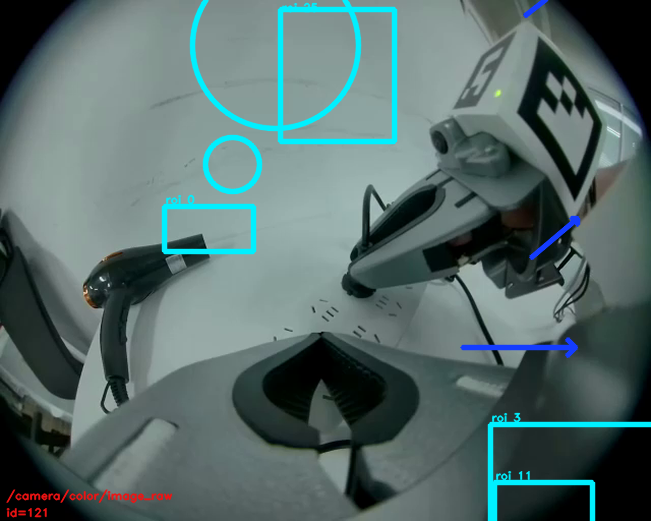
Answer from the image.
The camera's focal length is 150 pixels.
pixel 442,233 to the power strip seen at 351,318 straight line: 11 centimeters
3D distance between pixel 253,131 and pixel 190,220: 22 centimeters
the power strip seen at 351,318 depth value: 14 centimeters
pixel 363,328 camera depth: 13 centimeters
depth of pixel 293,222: 37 centimeters
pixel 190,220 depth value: 26 centimeters
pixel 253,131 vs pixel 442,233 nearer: Pixel 442,233
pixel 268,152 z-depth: 27 centimeters
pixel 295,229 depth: 34 centimeters
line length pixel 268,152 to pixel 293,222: 16 centimeters
